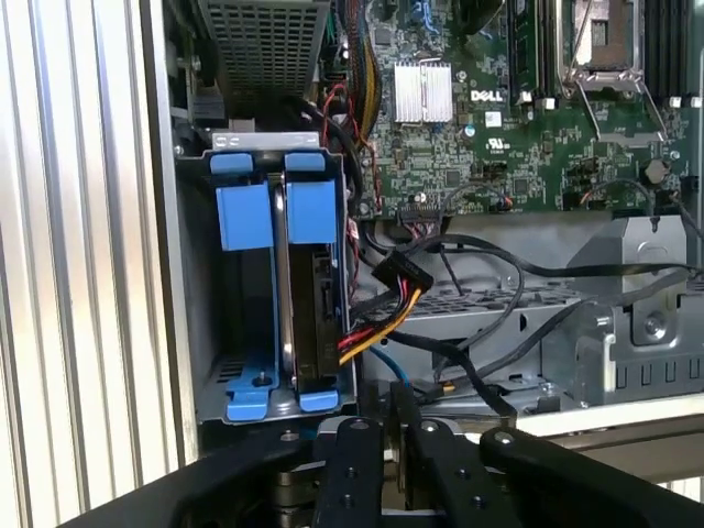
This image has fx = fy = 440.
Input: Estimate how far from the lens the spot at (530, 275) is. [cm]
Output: 35.7
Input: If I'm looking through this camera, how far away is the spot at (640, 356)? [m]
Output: 0.288
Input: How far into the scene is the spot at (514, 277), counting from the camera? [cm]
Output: 36.4
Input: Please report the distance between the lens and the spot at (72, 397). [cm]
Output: 32.4
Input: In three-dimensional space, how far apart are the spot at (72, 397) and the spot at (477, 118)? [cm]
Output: 37.9
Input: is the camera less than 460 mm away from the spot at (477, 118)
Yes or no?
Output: Yes
